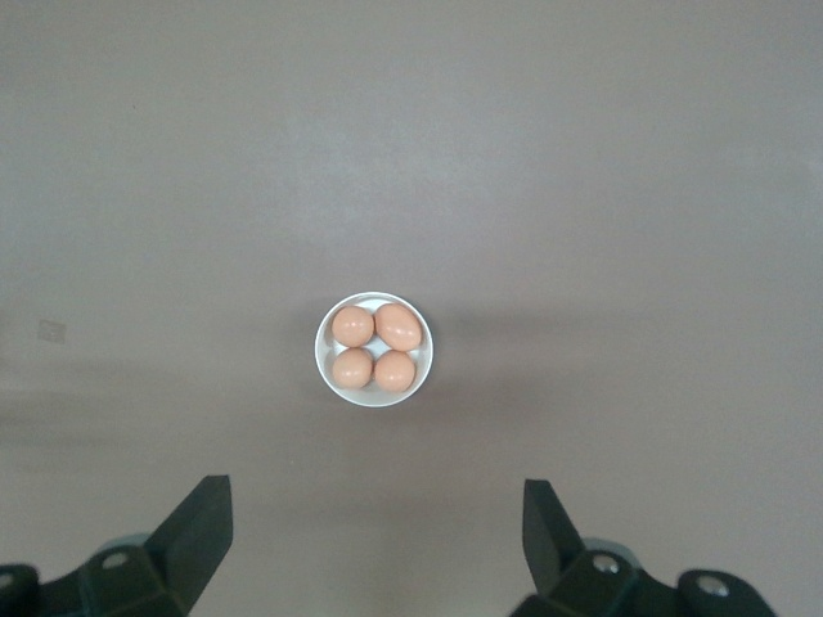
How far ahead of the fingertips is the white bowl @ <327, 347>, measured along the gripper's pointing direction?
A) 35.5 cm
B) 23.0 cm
A)
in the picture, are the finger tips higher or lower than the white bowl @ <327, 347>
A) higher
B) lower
B)
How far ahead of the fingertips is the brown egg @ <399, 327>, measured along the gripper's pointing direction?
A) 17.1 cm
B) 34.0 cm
B)
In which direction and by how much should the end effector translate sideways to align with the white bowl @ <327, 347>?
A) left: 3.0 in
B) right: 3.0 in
A)
